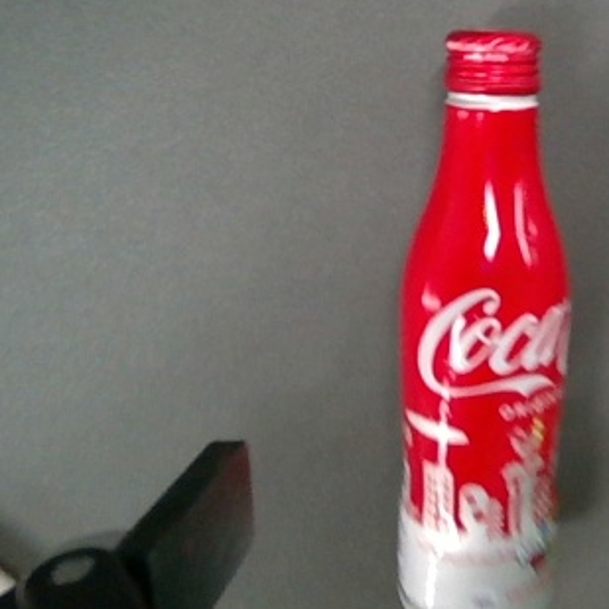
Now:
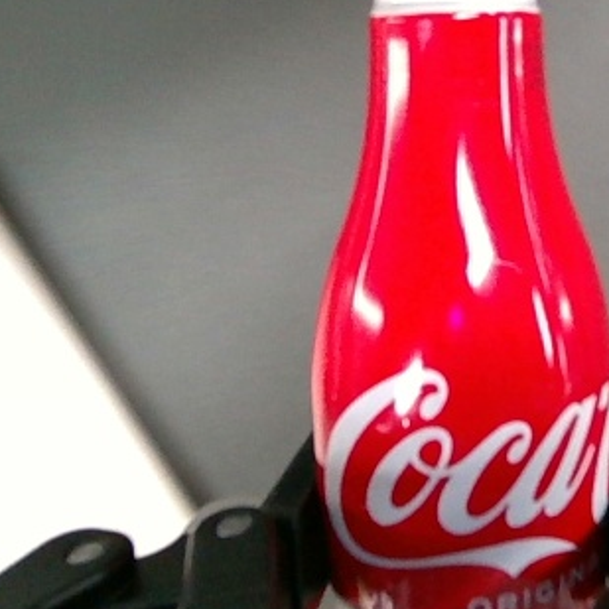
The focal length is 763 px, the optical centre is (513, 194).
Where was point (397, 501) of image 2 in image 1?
moved
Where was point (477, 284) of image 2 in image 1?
moved
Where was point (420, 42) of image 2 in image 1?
moved
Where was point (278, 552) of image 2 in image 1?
on the gripper
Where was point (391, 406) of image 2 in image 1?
moved
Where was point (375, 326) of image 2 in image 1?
moved
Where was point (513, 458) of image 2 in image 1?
moved
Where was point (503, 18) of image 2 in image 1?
moved
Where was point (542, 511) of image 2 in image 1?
moved
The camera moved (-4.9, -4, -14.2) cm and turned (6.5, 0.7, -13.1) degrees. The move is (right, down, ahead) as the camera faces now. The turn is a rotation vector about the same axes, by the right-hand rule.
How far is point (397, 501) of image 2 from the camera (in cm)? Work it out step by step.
In image 1: it moved, so can't triangulate
Estimated depth ≈ 10.2 cm
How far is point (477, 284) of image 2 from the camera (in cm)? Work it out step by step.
In image 1: it moved, so can't triangulate
Estimated depth ≈ 9.9 cm
